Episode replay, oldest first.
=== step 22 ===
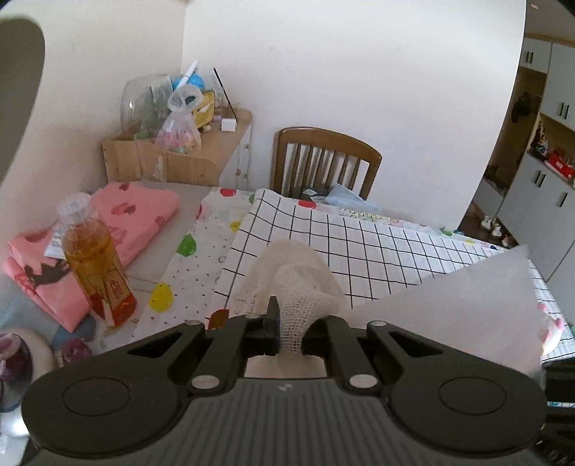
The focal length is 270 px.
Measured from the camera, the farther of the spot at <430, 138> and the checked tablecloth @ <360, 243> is the spot at <430, 138>.
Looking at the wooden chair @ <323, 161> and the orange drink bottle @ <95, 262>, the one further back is the wooden chair.
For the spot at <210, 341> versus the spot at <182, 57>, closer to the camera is the spot at <210, 341>.
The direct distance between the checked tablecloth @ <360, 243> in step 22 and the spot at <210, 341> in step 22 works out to 19.2 inches.
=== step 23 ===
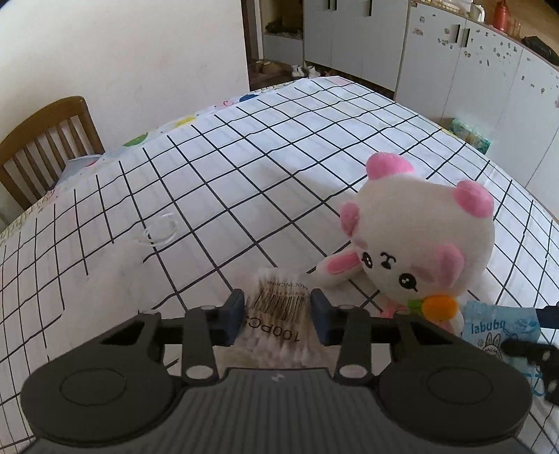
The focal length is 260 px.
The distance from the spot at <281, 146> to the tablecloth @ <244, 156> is 1.8 inches.
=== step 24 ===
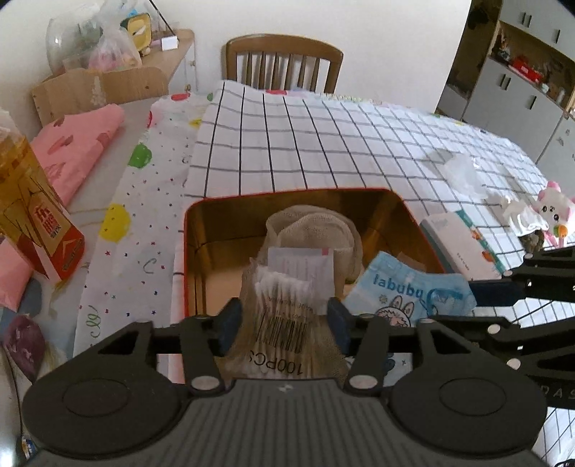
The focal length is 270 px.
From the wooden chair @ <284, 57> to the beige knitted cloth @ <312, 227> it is 40.3 inches.
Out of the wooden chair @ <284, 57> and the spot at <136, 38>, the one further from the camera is the wooden chair @ <284, 57>.
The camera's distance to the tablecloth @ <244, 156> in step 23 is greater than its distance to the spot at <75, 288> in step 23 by 4.0 inches.
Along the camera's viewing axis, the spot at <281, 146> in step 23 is 11.9 inches out.
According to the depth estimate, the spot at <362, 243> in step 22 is 21.5 inches from the camera.
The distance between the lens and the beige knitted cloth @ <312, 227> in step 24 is 7.8 inches.
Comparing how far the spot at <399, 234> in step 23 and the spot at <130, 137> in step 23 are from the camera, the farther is the spot at <130, 137> in step 23.
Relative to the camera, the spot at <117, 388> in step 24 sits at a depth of 1.9 inches.
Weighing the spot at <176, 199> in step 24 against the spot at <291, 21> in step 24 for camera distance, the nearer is the spot at <176, 199> in step 24.
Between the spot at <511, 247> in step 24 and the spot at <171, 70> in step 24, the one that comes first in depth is the spot at <511, 247> in step 24.
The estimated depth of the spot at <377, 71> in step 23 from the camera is 67.5 inches.
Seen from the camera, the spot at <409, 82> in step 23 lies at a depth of 61.2 inches.
